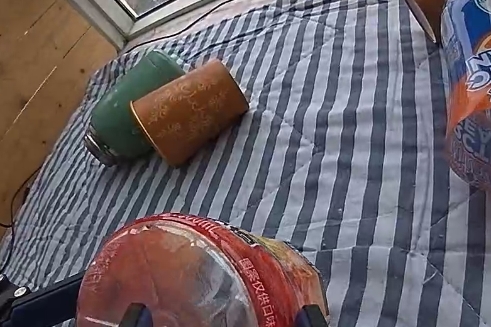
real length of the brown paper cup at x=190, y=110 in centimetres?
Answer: roughly 8.3 cm
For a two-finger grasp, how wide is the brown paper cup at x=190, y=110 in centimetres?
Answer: roughly 5.8 cm
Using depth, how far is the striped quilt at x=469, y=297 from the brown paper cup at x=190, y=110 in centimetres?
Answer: roughly 23.8 cm
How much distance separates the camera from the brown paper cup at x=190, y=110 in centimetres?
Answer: roughly 30.1 cm
